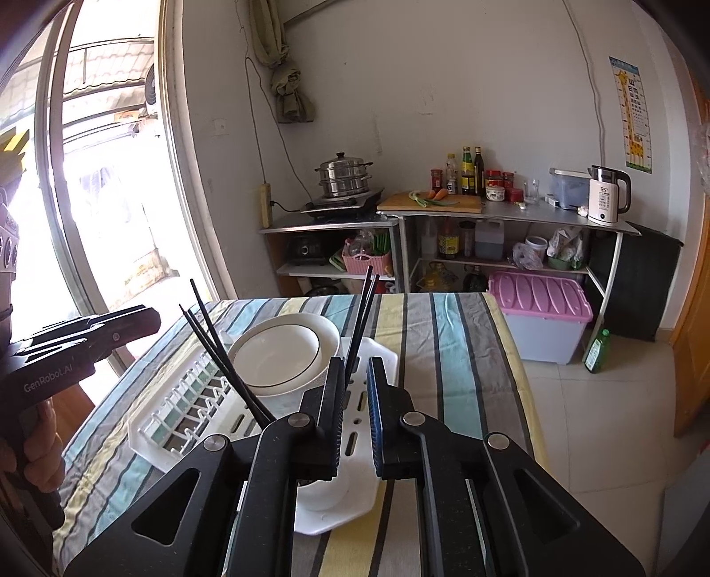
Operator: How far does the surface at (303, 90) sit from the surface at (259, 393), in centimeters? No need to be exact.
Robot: roughly 172 cm
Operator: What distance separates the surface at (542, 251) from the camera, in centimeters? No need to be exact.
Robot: It's 112 cm away.
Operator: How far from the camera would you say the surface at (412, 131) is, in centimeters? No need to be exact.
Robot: The surface at (412, 131) sits about 124 cm away.
